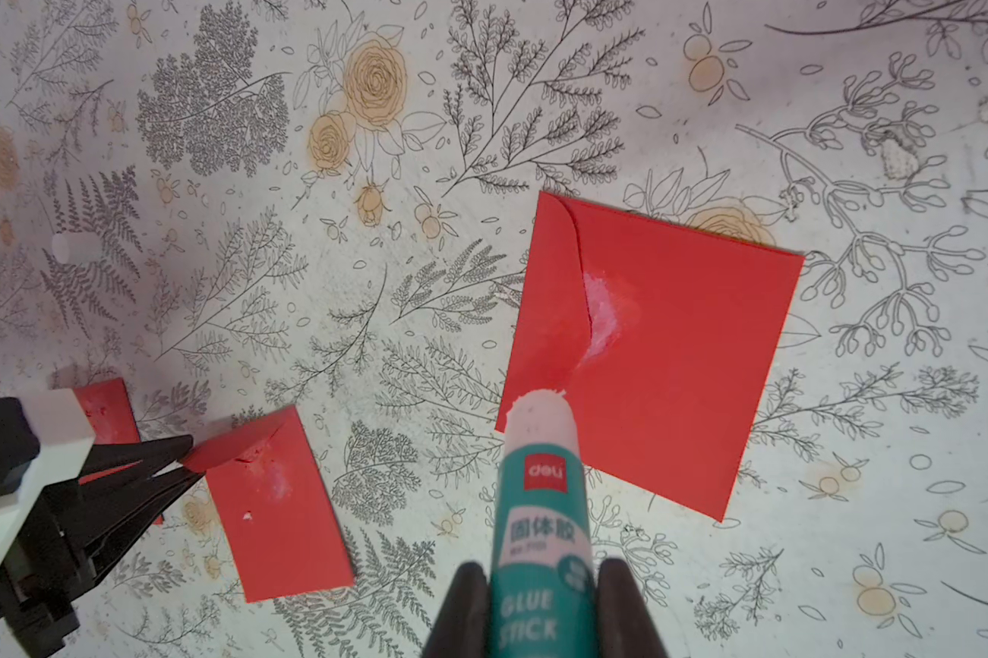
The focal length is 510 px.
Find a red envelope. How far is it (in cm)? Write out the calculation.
Location: (651, 320)
Opposite edges: (518, 316), (762, 389)
Size in the image = √((762 − 518)² + (389 − 316)²) = 255 px
Actual size ≈ 11.0 cm
Depth = focal length × actual size ÷ size in the image = 510 × 11.0 ÷ 255 = 22.0 cm
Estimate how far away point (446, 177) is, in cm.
25.0
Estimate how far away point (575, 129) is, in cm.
22.1
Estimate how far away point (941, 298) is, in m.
0.18
